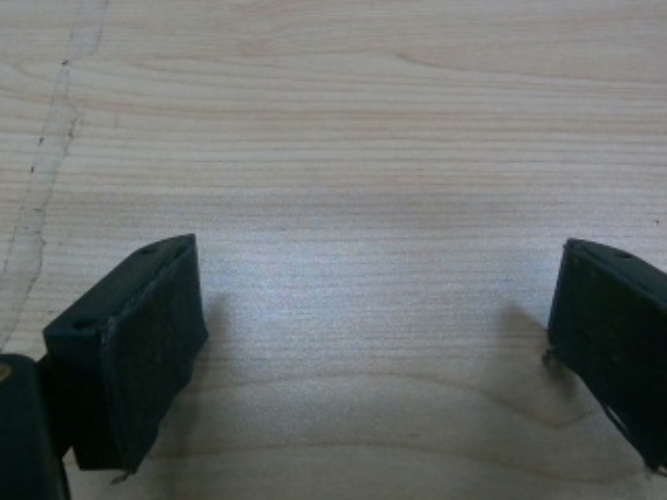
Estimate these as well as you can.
Query: What distance separates point <507, 411> from the camera? Roughly is fine. Write numbers in words.
Result: Twelve centimetres
Query: If I'm looking through this camera, how far away is point <545, 119>? Roughly is fine. Write numbers in words.
Result: Fifteen centimetres
Query: Guess how far point <492, 76> is from the lens. Roughly is fine. Write numbers in words.
Result: Sixteen centimetres
Query: how far is point <278, 367> from point <609, 69> in real life
Roughly is fine. Write numbers in words.
Result: Sixteen centimetres
Query: How far is point <278, 367> from me, looking through this camera? Roughly is fine. Write numbers in words.
Result: Twelve centimetres
Query: Give the depth of point <638, 65> relative to the camera. Roughly is fine. Write numbers in words.
Result: Sixteen centimetres
Query: Need depth of point <609, 69> from the camera. Roughly is fine. Write numbers in words.
Result: Sixteen centimetres
Query: Please tell me the depth of point <157, 34> as seen from the camera. Roughly is fine. Write numbers in words.
Result: Seventeen centimetres
